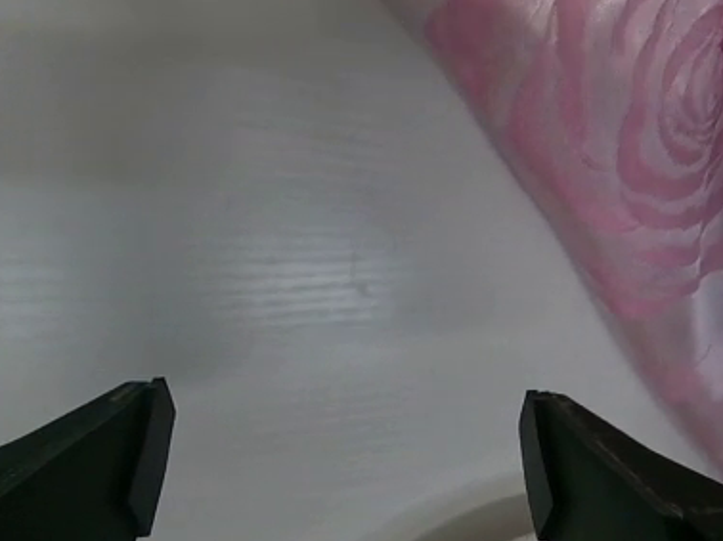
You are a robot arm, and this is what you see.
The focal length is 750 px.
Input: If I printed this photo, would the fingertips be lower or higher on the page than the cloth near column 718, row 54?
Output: Lower.
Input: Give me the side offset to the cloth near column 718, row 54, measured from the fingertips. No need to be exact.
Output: Right: 0.10 m.
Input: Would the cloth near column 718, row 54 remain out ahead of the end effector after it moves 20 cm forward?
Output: No.
